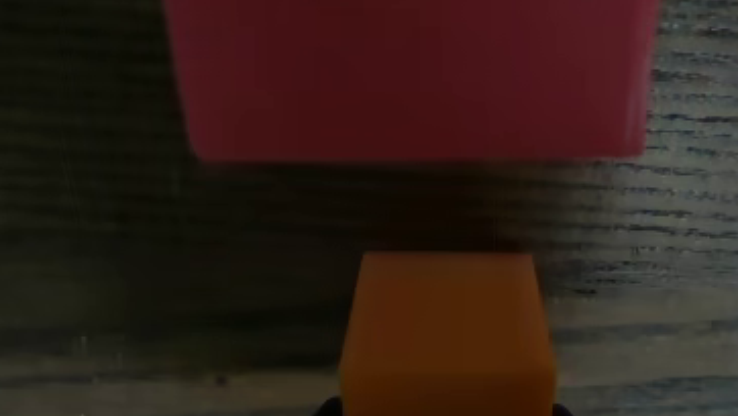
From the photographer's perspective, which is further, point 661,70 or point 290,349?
point 290,349

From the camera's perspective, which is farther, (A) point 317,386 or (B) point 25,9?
(A) point 317,386

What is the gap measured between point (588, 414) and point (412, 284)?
4.4 cm

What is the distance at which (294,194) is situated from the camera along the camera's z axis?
9.7 centimetres

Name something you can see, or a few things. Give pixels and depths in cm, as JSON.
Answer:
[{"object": "small orange cube", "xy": [449, 339], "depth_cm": 8.2}]

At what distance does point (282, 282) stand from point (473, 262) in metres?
0.03

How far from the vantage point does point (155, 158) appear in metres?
0.10

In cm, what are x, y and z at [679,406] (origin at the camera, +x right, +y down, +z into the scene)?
(5.3, 3.4, 10.8)

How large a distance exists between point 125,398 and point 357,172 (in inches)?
2.35

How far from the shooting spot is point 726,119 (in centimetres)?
8.6

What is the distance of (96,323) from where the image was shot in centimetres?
11.1

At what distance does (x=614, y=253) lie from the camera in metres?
0.10

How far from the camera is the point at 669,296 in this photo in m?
0.10

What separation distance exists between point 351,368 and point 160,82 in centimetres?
4.6

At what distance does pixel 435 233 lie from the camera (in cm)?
9.8

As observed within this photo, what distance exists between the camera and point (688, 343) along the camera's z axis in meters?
0.10

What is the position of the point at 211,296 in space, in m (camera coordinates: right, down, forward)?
(-0.024, 0.014, 0.107)
